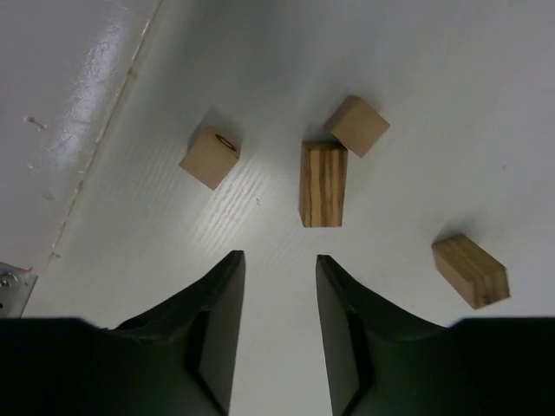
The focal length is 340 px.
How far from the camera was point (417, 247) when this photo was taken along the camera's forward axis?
302 millimetres

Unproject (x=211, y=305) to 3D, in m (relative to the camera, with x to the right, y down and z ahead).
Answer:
(-0.019, 0.024, 0.087)

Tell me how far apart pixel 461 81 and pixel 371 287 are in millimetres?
186

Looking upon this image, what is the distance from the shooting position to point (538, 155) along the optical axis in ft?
0.906

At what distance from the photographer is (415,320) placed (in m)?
0.079

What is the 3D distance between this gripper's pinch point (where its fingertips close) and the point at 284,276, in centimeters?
15.8

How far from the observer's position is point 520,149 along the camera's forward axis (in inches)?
10.75

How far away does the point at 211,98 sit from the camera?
241 millimetres

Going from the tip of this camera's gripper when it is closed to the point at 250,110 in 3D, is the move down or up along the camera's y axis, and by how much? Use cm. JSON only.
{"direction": "up", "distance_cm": 9.5}

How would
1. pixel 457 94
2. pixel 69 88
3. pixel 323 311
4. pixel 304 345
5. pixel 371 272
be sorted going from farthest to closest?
pixel 304 345, pixel 371 272, pixel 457 94, pixel 69 88, pixel 323 311

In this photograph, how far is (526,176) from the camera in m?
0.283

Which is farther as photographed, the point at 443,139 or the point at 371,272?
the point at 371,272

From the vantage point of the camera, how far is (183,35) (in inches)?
8.82

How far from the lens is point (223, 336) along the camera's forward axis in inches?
3.91

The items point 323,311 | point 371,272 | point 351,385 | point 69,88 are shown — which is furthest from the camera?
point 371,272

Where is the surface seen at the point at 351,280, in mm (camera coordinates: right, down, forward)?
(21, 21, 106)

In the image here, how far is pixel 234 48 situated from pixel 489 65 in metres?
0.184

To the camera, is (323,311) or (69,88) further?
(69,88)

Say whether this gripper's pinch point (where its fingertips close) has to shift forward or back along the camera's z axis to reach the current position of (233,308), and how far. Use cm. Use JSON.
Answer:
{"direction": "back", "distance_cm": 2.8}

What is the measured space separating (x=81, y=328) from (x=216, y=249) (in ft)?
0.834

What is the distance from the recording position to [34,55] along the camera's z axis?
0.218 metres

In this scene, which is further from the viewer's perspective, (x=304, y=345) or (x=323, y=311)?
(x=304, y=345)

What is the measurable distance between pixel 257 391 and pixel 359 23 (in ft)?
1.143

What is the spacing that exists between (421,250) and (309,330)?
129 mm

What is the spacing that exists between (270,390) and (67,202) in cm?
26.6

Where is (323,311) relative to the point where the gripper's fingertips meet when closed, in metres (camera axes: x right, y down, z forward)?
(0.017, 0.014, -0.026)

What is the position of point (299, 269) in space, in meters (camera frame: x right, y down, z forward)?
(0.014, 0.050, 0.301)
